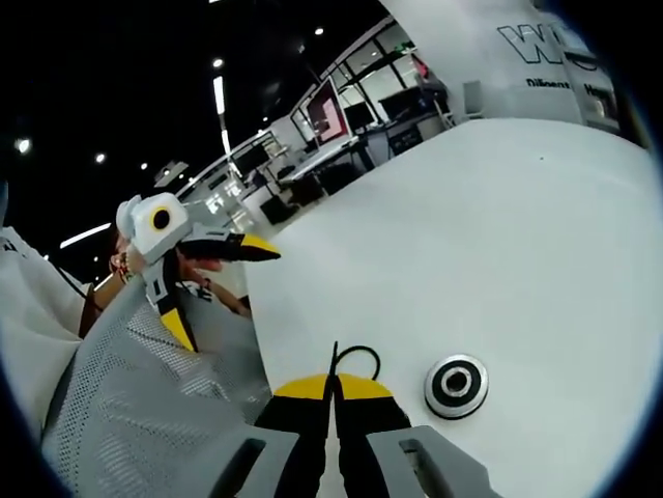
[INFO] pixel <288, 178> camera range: 671 mm
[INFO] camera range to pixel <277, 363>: 214 mm
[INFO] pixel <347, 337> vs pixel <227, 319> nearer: Pixel <347, 337>
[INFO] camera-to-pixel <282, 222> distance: 3600 mm
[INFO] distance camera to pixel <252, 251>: 238 mm
